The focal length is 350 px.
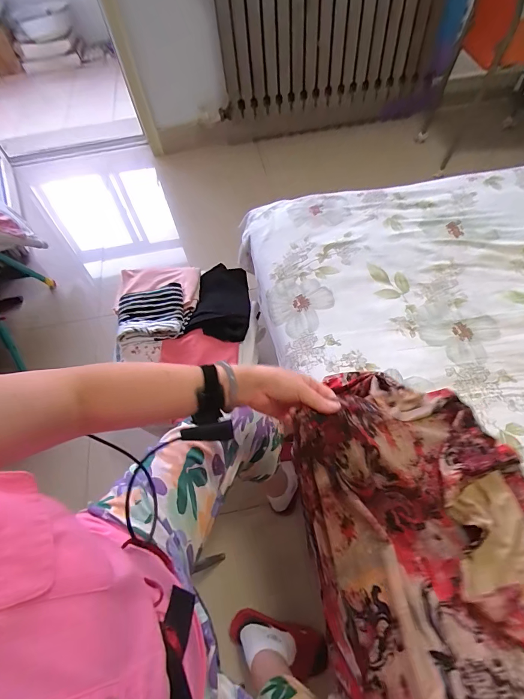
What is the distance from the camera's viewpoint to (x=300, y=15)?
160.6cm

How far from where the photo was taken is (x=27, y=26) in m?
1.948

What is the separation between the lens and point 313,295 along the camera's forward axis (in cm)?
71.8

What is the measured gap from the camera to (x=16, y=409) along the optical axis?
0.333 metres

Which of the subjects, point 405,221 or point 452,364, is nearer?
point 452,364

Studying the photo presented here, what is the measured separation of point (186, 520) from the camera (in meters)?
0.525

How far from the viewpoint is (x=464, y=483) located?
0.495 meters

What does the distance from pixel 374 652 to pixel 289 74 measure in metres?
2.051

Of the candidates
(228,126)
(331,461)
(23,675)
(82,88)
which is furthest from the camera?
(82,88)

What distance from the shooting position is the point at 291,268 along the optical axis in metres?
0.759

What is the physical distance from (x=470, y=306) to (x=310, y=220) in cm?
39.8

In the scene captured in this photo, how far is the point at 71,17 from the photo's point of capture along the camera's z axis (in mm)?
1972

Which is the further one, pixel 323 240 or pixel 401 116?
pixel 401 116

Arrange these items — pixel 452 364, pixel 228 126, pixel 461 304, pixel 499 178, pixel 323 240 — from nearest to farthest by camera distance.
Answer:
1. pixel 452 364
2. pixel 461 304
3. pixel 323 240
4. pixel 499 178
5. pixel 228 126

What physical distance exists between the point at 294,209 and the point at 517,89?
68.20 inches

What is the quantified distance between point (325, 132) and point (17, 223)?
143.5 centimetres

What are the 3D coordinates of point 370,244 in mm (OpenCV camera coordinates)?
(243, -233, 786)

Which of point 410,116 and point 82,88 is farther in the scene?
point 82,88

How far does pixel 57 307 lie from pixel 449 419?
1.439 meters

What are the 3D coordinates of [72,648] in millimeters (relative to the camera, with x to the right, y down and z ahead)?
(-116, 184, 208)

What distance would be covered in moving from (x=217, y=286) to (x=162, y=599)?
781 mm

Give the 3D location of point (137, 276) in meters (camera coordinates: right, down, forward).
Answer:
(-0.345, -0.200, 0.988)

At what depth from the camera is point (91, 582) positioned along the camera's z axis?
240 mm
